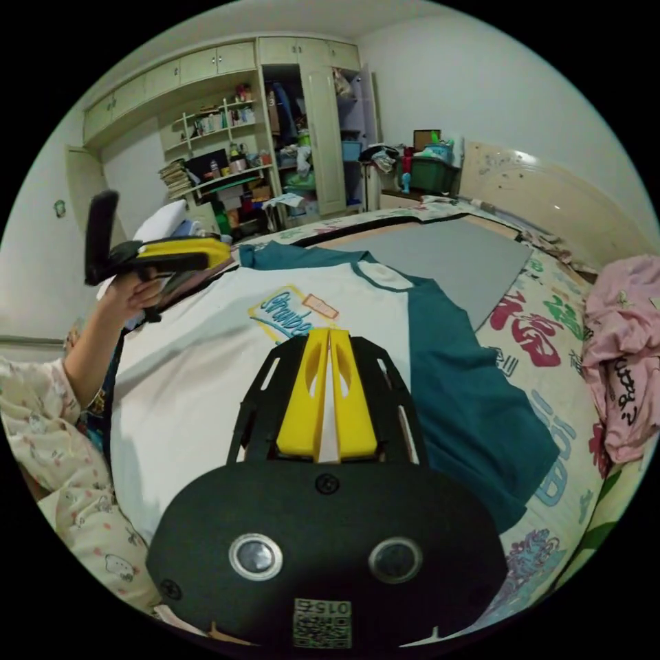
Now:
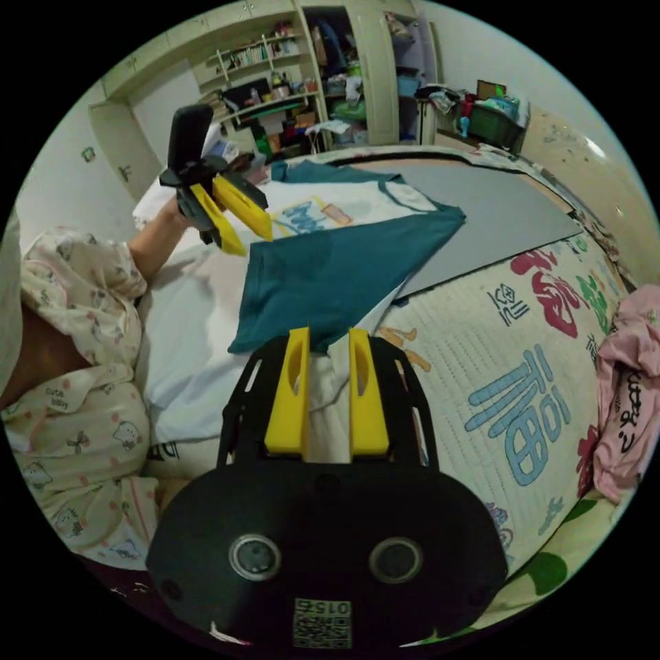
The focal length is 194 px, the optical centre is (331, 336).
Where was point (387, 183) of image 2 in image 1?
[359, 264]
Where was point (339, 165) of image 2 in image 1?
[306, 245]
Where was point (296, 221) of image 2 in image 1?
[279, 317]
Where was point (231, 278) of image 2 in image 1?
[219, 392]
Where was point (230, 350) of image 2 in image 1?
hidden
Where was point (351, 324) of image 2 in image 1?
hidden
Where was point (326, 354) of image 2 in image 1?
hidden
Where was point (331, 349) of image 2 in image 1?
hidden
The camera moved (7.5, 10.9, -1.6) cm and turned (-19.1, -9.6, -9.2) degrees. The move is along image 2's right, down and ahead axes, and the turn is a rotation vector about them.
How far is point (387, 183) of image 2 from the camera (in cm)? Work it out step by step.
In image 1: (359, 264)
Lens distortion: too large to triangulate
Depth ≈ 61.6 cm
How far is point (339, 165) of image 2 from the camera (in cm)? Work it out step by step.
In image 1: (306, 245)
Lens distortion: too large to triangulate
Depth ≈ 81.6 cm
